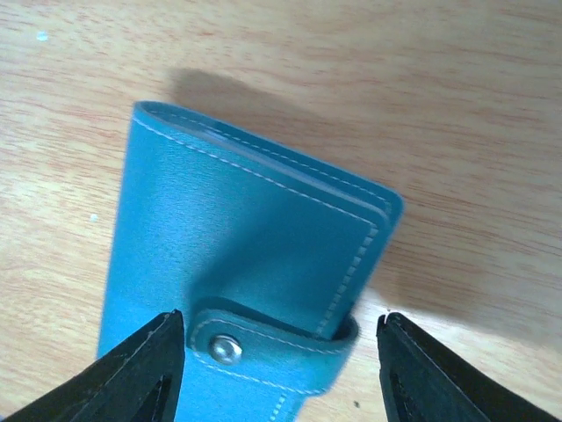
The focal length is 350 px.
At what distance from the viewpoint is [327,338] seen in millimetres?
92

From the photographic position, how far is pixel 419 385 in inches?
2.84

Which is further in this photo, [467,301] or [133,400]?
[467,301]

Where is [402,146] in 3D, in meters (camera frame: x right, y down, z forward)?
(0.032, -0.016, 0.090)

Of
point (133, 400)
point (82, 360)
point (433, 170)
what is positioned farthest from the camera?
point (82, 360)

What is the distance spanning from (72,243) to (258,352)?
0.288ft

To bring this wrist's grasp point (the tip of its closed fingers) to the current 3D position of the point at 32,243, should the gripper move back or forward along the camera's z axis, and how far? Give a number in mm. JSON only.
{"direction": "forward", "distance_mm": 44}

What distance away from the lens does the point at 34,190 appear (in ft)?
0.42

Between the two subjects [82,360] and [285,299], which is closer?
[285,299]

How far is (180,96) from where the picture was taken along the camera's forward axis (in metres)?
0.10

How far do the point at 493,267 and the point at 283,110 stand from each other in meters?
0.07

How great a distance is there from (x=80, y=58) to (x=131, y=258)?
2.53 inches

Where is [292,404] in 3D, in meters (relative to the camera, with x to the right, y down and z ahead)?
(0.004, 0.059, 0.103)

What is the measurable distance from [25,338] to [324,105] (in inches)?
6.85

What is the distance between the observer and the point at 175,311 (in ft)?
0.31

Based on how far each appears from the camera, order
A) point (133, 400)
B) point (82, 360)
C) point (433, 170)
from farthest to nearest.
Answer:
1. point (82, 360)
2. point (433, 170)
3. point (133, 400)

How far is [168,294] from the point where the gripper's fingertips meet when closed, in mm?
34

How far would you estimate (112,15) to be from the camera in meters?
0.10

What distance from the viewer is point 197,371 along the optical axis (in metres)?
0.10

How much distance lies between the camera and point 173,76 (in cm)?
10.0

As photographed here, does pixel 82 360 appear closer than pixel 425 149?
No

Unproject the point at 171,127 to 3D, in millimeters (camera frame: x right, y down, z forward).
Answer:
(-26, -20, 84)

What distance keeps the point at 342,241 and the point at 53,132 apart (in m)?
0.11

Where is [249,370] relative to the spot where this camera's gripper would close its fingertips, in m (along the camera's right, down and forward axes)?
(-0.009, 0.013, 0.004)

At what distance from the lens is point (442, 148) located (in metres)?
0.09

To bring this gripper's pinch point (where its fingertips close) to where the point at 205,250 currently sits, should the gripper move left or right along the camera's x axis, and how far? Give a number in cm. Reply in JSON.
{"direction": "left", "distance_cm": 2.0}

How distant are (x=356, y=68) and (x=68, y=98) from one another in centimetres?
9.2
